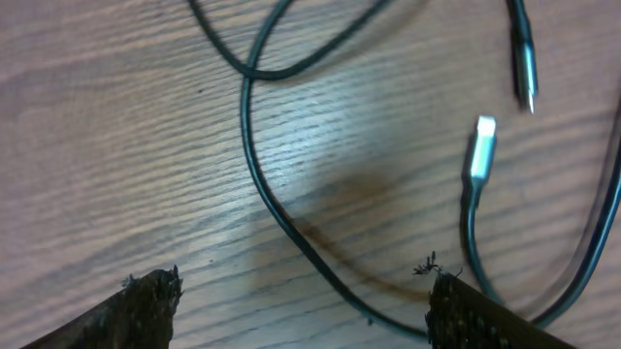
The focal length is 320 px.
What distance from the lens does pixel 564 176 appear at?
0.148 metres

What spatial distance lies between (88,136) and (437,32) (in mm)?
188

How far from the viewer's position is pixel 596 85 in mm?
146

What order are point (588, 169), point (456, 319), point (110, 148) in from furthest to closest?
1. point (110, 148)
2. point (588, 169)
3. point (456, 319)

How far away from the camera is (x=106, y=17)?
16.7 cm

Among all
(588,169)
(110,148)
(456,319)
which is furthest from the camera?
(110,148)

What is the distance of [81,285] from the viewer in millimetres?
169

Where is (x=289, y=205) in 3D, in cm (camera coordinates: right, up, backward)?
(-0.9, -1.6, -15.9)

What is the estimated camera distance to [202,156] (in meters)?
0.163

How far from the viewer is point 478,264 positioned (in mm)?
150

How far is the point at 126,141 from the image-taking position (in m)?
0.166

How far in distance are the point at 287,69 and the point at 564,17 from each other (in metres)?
0.133

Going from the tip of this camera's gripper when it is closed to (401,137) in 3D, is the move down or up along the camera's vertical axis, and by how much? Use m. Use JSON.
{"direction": "up", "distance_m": 0.052}

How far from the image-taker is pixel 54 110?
0.170 meters

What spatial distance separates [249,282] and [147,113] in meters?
0.103

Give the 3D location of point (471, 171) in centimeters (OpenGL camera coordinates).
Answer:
(7.8, 0.1, -14.9)

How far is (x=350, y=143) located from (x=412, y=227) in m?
0.051

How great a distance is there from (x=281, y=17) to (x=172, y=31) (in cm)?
5.8

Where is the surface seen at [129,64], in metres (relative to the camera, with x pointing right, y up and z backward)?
(-0.095, 0.058, -0.166)

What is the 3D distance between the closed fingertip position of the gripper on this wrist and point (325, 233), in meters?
0.064

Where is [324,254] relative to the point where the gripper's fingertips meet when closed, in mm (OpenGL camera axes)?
(9, -6, -63)

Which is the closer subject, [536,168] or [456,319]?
[456,319]

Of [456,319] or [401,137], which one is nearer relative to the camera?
[456,319]

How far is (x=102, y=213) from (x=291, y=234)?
4.06 inches

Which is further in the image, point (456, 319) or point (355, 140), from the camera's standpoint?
point (355, 140)

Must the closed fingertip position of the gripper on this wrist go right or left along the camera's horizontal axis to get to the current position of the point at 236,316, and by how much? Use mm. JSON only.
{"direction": "left", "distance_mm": 37}

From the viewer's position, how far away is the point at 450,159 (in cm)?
15.2
